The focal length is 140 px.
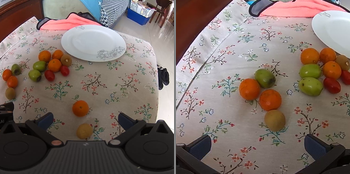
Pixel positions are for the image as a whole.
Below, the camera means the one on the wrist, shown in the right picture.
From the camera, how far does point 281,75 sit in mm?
243

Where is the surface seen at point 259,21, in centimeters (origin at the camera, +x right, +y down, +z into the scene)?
(-0.8, -17.6, 35.9)

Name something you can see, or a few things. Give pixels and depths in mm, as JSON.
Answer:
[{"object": "white plate", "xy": [348, 35], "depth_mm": 285}]

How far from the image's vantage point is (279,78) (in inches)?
9.44

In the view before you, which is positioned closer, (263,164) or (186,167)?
(186,167)

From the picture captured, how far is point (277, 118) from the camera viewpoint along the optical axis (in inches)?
7.07

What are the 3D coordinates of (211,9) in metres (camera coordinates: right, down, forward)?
(-0.132, -0.210, 0.325)

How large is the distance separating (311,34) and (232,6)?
239 mm

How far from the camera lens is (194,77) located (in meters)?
0.27

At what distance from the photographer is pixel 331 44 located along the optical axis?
262 mm

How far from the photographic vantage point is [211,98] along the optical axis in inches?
9.28

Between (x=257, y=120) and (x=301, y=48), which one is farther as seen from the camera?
(x=301, y=48)

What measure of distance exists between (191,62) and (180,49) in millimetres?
49

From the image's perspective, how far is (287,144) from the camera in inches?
7.06

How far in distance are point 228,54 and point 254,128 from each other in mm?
168

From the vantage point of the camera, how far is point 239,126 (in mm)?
202

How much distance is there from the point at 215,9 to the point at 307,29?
0.25 metres
